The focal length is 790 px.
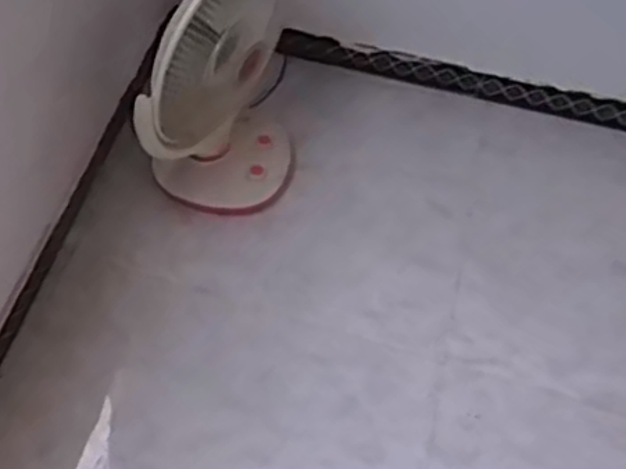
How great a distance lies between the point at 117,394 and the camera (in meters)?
1.505

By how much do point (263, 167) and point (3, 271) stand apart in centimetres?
62.9

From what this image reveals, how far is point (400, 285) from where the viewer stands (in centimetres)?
177.9

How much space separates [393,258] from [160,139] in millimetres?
594

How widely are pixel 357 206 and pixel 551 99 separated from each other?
59.2 centimetres

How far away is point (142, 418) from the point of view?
58.79 inches

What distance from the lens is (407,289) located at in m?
1.773

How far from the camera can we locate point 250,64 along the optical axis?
1.534 m

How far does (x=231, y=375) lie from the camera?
61.75 inches

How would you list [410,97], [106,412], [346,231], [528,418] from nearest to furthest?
1. [106,412]
2. [528,418]
3. [346,231]
4. [410,97]

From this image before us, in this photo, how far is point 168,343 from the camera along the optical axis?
1.591 m

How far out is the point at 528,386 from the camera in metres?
1.663

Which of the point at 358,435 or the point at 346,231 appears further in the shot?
the point at 346,231

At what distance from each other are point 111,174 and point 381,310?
66.9cm

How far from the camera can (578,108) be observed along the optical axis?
2102 millimetres

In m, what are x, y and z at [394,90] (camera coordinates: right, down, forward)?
(0.201, -0.366, 2.097)

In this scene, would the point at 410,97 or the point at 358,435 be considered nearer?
the point at 358,435

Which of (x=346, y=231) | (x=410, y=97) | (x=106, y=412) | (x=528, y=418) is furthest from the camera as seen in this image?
(x=410, y=97)

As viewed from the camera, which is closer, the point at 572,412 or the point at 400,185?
the point at 572,412

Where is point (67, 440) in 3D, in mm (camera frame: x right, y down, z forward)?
(-461, 390, 1438)

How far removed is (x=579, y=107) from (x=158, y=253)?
1112mm

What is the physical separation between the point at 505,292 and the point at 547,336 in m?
0.126

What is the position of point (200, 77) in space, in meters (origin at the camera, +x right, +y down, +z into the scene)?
(-0.213, -0.298, 1.489)
